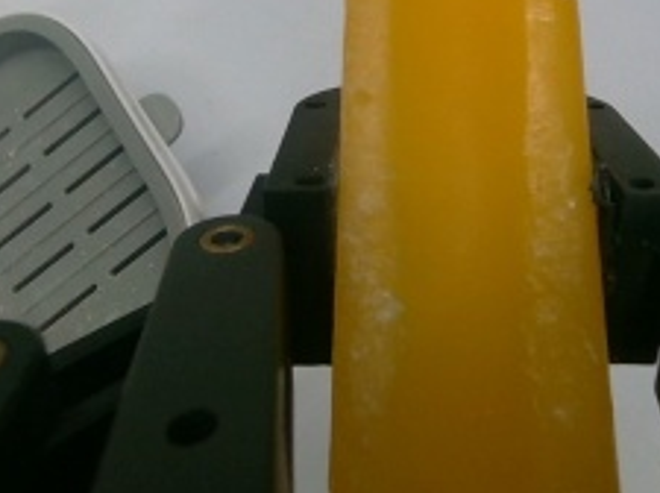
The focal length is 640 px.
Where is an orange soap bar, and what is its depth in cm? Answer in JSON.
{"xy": [470, 338], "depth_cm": 7.4}
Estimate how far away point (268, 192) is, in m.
0.08
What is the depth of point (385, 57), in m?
0.09
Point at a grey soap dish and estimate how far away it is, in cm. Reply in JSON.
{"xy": [13, 192], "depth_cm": 21.1}
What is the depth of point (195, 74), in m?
0.26
